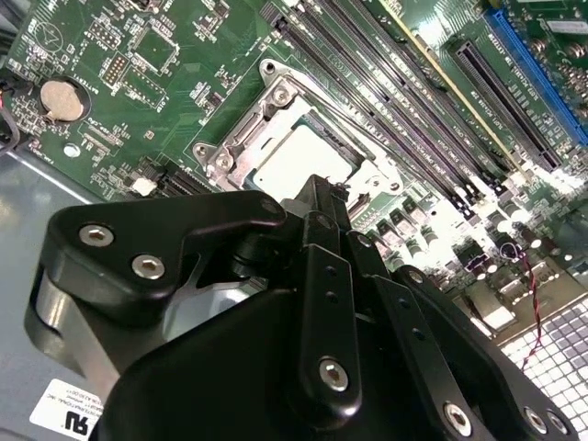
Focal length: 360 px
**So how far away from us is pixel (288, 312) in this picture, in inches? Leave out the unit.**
3.3

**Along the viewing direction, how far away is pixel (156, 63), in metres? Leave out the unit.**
0.175

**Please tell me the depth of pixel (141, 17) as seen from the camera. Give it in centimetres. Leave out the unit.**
16.5

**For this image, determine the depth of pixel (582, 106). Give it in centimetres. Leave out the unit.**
16.1

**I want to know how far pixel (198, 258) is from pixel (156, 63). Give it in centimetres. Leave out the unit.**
12.3

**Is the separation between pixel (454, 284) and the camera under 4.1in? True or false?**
false

